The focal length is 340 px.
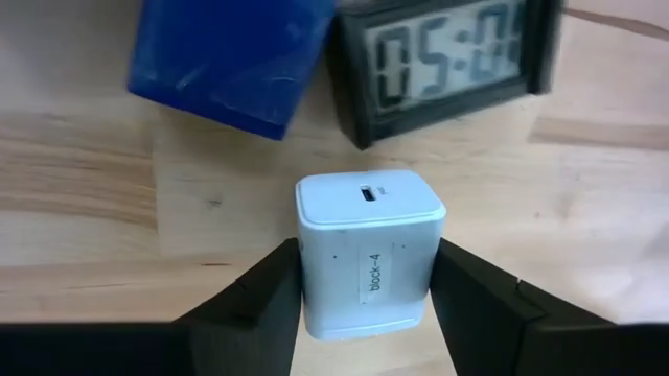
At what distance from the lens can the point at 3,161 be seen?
76 millimetres

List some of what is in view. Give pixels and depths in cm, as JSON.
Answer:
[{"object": "small black digital clock", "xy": [450, 63], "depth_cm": 8.5}, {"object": "white charger block", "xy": [368, 256], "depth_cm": 8.4}]

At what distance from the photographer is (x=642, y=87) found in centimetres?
13.2

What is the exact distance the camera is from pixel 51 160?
79 millimetres

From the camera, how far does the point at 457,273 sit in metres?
0.083

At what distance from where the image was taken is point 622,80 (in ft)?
0.416

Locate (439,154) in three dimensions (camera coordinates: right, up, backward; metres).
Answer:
(0.035, 0.013, -0.115)

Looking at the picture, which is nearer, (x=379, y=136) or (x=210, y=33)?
(x=210, y=33)

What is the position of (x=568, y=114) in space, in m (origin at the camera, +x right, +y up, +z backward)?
(0.087, 0.029, -0.126)

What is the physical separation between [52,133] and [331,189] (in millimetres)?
66

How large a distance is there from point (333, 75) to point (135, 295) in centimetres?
8.9

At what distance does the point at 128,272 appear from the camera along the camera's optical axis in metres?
0.100

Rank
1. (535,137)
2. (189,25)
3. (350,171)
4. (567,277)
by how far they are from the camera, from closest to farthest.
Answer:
1. (189,25)
2. (350,171)
3. (535,137)
4. (567,277)

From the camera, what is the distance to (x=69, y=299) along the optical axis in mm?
98

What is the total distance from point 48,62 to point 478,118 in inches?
4.55

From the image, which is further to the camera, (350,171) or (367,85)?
(350,171)

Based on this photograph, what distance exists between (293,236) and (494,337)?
0.066 meters

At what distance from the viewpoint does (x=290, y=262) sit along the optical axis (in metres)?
0.085
